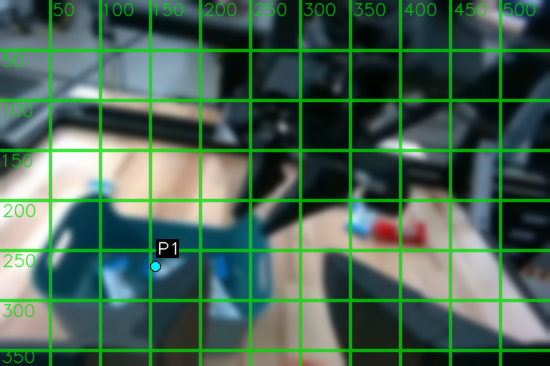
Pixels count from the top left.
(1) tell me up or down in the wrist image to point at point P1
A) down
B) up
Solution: A)
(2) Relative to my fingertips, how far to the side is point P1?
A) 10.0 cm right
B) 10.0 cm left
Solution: B)
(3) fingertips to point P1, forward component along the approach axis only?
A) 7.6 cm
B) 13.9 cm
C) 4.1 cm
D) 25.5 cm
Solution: D)
